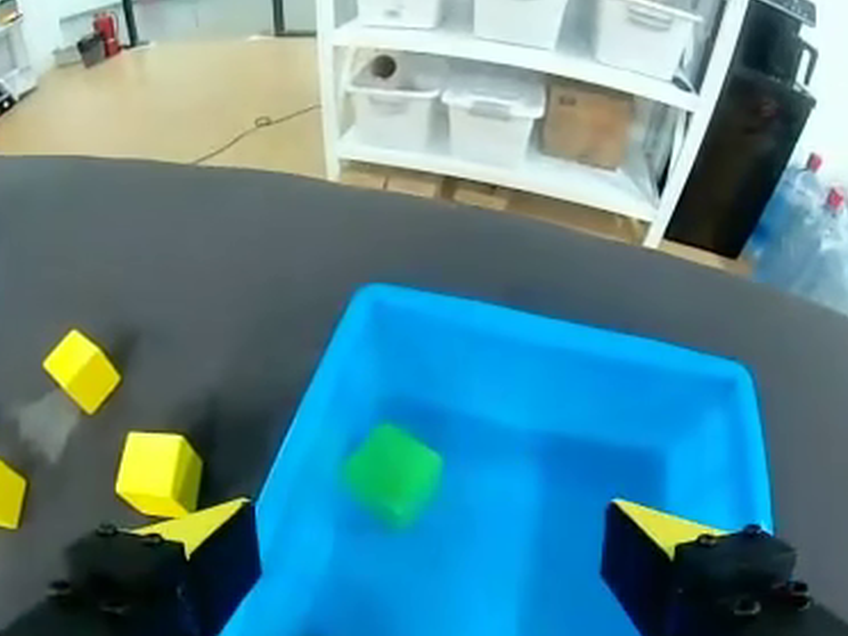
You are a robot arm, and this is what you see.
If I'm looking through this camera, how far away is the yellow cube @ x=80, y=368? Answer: 20.2 cm
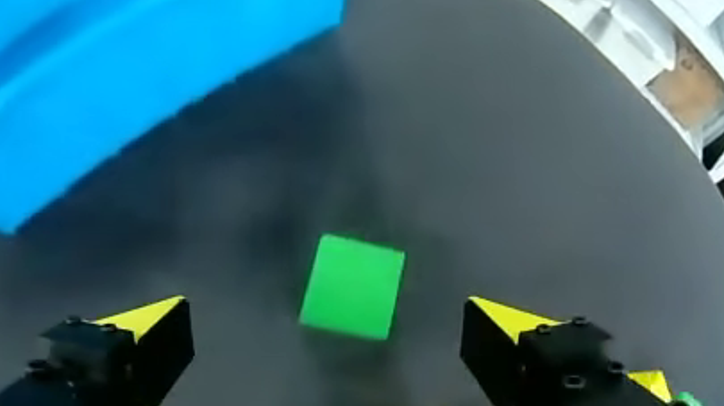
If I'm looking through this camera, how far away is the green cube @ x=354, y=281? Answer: 11.6 cm
